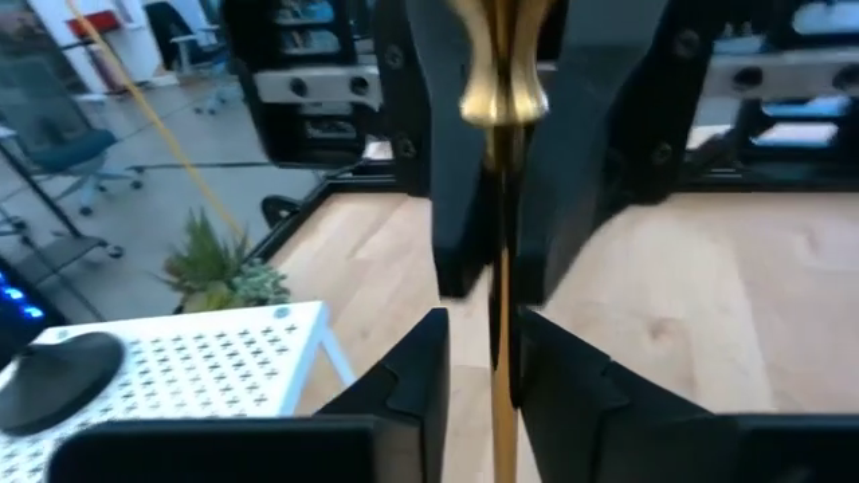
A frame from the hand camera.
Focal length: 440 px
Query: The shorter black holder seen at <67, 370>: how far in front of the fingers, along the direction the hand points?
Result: about 11.3 centimetres
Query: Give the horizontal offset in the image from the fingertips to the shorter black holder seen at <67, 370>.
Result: left: 22.3 centimetres
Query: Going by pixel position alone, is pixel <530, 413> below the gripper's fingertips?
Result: yes
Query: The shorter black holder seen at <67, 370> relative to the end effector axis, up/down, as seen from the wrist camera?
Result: down: 9.8 centimetres
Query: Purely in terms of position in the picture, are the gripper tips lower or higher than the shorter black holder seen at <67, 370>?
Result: higher
